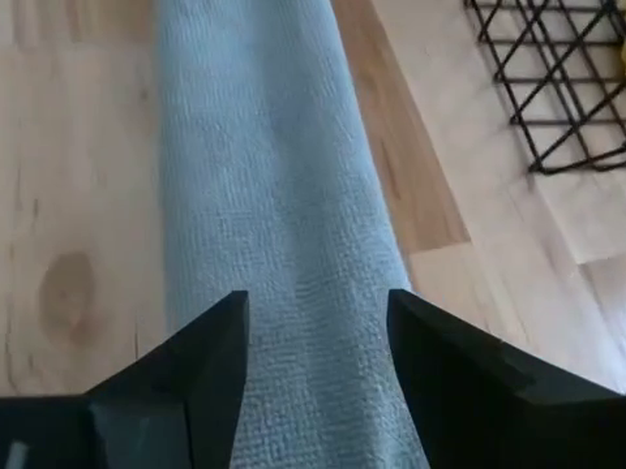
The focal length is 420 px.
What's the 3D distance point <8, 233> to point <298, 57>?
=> 13.3 centimetres
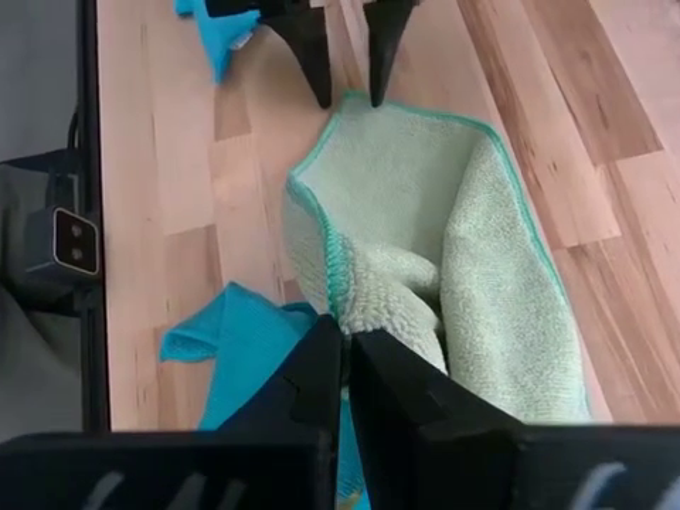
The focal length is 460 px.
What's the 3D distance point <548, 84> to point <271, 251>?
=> 23.3 centimetres
